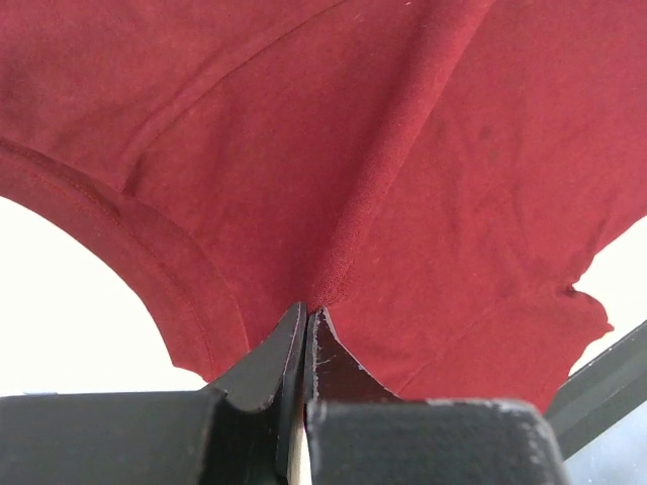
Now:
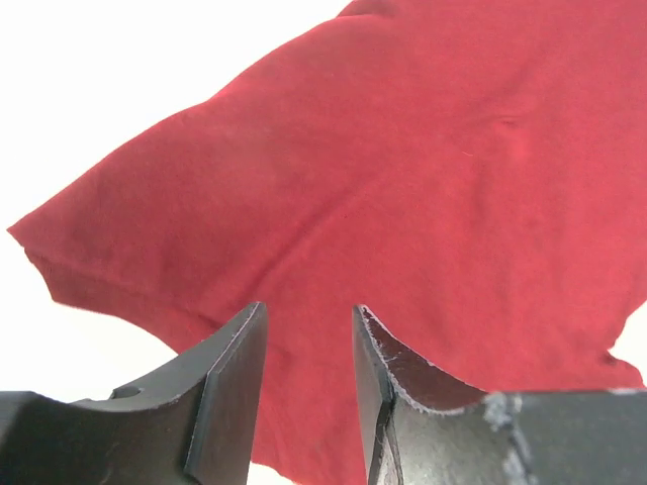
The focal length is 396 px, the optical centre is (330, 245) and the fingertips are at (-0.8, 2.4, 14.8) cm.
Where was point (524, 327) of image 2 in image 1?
[476, 248]
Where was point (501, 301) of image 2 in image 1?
[451, 217]
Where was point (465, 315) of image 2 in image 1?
[409, 229]
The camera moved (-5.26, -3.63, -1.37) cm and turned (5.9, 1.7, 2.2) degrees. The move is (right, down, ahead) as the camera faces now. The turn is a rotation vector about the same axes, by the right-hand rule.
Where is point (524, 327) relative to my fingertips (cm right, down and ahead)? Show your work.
Match in image 1: (476, 248)
Lens distortion: small
Without the rotation = (476, 248) rotated by (-5.9, -1.7, -2.2) degrees = (464, 283)
Shift in x = 464 - 524 = -60 px
Pixels from centre = 464 - 330 = 134 px
Depth = (focal length * move right - pixels from centre * move ahead) / shift = (396 * (-5.26) - 134 * (-1.37)) / (-60) = (-2082.96 - (-183.58)) / (-60) = -1899.38 / (-60) = 31.7 cm
Right of the camera ~ 15.7 cm
Down from the camera ~ 6.7 cm
From the fingertips = (right, down, depth) - fingertips = (15.7, 6.7, 31.7) - (-0.8, 2.4, 14.8) = (16.5, 4.3, 16.9) cm
Would the fingertips close on that exact spot? no
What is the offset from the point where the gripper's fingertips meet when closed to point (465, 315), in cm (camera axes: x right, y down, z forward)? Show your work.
Match in image 1: (409, 229)
Lens distortion: small
Without the rotation = (409, 229) rotated by (-5.9, -1.7, -2.2) degrees = (397, 267)
Shift in x = 397 - 465 = -68 px
Pixels from centre = 397 - 330 = 67 px
Depth = (focal length * move right - pixels from centre * move ahead) / shift = (396 * (-5.26) - 67 * (-1.37)) / (-68) = (-2082.96 - (-91.79)) / (-68) = -1991.17 / (-68) = 29.3 cm
Right of the camera = (x - centre x) * depth / focal length = (465 - 330) * 29.3 / 396 = 10.0 cm
Down from the camera = (y - centre y) * depth / focal length = (315 - 245) * 29.3 / 396 = 5.2 cm
From the fingertips = (right, down, depth) - fingertips = (10.0, 5.2, 29.3) - (-0.8, 2.4, 14.8) = (10.8, 2.8, 14.5) cm
Would the fingertips close on that exact spot? no
